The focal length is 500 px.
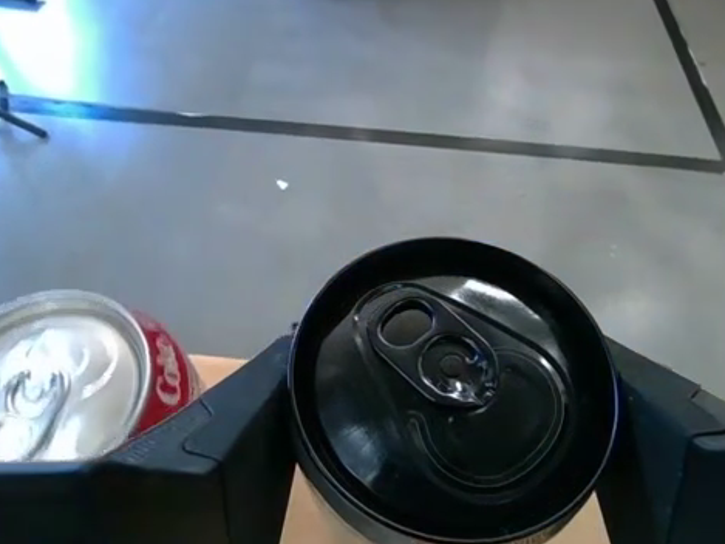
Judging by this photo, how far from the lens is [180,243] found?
5.190ft

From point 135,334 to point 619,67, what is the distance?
251.8 centimetres

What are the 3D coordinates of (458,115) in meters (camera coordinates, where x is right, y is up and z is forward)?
(0.376, 0.615, 1.952)

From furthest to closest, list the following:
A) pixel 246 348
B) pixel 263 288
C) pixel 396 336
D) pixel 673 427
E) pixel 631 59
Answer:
pixel 631 59
pixel 263 288
pixel 246 348
pixel 396 336
pixel 673 427

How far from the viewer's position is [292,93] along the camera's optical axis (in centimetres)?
201.3

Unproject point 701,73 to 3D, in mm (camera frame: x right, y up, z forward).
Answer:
(1495, 878, 2143)

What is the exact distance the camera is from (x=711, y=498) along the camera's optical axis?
59 millimetres

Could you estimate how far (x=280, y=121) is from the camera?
1915mm

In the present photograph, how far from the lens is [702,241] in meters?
1.605

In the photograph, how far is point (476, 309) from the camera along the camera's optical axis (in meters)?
0.093

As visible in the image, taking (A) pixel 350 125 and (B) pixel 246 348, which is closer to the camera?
(B) pixel 246 348

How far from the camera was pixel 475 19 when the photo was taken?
2351 millimetres

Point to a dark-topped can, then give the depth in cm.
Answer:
(452, 377), 8.3 cm

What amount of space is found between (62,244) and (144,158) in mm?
420

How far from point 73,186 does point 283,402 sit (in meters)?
1.917

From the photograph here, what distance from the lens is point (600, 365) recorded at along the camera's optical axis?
0.281ft

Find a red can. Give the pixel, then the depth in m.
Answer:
(28, 397), 0.119 m

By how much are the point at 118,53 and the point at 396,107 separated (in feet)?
4.007
